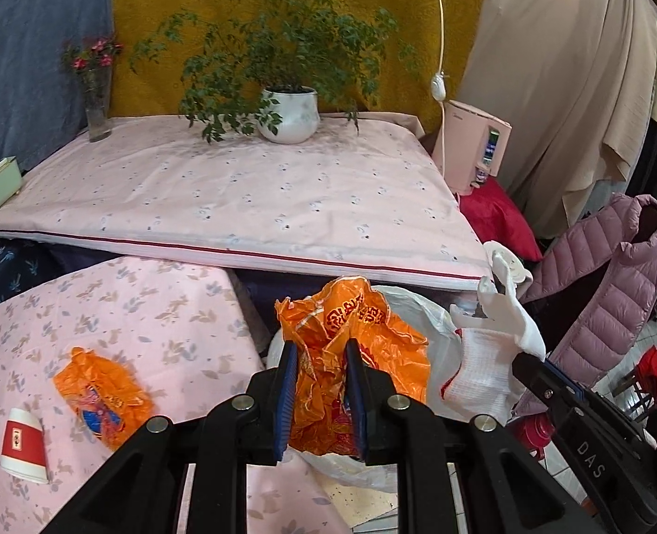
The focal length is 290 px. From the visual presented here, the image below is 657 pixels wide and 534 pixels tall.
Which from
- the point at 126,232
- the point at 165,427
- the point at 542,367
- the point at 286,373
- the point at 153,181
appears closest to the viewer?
the point at 165,427

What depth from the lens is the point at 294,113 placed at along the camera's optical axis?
607 mm

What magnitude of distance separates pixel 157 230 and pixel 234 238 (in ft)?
0.42

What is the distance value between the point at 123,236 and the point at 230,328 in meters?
0.25

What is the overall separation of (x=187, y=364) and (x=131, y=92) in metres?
1.11

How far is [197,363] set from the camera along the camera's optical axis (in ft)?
0.94

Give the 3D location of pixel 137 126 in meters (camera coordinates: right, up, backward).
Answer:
(-0.704, 0.531, -0.796)

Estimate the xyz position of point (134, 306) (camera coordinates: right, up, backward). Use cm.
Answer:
(-26.6, -5.3, -32.5)

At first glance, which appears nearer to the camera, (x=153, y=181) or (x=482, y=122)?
(x=153, y=181)

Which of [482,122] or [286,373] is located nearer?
[286,373]

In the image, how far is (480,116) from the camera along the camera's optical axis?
575mm

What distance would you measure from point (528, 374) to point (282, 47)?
690 millimetres

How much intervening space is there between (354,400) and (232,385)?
23.5 centimetres

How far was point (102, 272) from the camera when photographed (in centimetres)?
35.5

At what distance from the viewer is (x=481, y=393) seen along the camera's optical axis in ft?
0.52

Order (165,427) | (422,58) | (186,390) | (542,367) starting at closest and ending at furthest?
1. (165,427)
2. (542,367)
3. (186,390)
4. (422,58)

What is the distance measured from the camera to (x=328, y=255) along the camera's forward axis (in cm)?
39.2

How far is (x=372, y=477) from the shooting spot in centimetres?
20.3

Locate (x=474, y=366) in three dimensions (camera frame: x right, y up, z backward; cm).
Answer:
(9.8, -6.6, -16.6)

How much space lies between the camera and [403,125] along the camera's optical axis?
843 mm

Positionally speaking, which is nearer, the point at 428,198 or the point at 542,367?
the point at 542,367

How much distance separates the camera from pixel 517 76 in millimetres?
596

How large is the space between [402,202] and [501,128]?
371 millimetres
